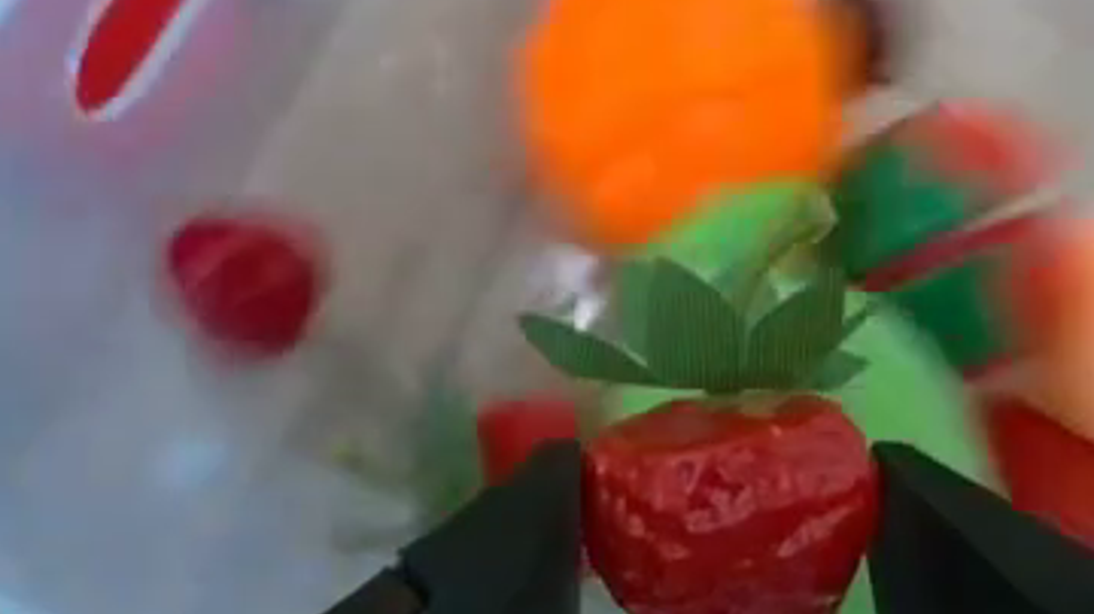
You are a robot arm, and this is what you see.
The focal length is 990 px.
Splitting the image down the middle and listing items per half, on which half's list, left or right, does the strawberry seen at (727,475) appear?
Right
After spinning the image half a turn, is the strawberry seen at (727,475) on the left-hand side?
Yes
